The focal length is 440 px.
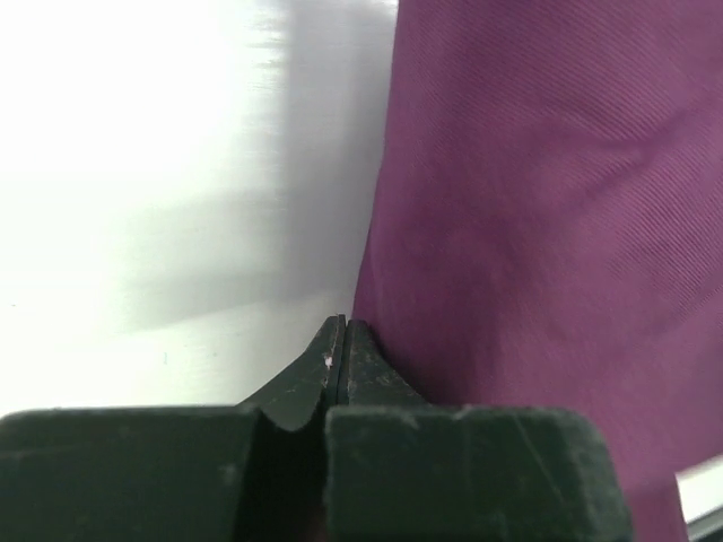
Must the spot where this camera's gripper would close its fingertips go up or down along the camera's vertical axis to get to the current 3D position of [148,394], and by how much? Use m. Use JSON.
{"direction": "down", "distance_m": 0.026}

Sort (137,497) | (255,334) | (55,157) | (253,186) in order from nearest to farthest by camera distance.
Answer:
(137,497) → (55,157) → (253,186) → (255,334)

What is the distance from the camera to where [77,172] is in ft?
0.394

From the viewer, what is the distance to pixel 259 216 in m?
0.144

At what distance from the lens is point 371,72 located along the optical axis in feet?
0.452

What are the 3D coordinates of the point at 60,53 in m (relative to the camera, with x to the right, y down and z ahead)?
(-0.075, -0.055, 0.108)

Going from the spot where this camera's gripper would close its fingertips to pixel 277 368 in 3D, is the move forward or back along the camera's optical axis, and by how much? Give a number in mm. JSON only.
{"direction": "forward", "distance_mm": 23}

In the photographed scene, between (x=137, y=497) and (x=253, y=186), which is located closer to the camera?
(x=137, y=497)

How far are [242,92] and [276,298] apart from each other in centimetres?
6.9

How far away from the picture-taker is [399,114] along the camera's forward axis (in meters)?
0.124

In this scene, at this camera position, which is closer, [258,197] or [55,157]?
[55,157]

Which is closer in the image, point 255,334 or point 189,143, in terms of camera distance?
point 189,143

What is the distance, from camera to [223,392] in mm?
168

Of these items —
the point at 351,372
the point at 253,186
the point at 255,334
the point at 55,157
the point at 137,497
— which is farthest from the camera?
the point at 255,334

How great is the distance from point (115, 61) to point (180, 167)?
0.100 feet

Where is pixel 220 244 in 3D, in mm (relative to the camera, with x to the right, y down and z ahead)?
(-47, -11, 143)

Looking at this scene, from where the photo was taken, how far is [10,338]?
0.432 feet

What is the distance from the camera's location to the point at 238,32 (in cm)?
12.0

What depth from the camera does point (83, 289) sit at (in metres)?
0.134

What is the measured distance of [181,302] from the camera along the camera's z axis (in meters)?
0.147

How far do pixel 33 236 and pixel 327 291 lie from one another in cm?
9.2

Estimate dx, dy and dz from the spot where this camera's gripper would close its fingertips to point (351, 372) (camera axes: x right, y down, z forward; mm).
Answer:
(3, 4, -54)

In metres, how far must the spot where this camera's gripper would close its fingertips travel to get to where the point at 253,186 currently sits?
0.054

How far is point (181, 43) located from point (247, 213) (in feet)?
0.166

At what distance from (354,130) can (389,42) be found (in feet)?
0.093

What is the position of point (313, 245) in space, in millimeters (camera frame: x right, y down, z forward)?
(-18, -11, 156)
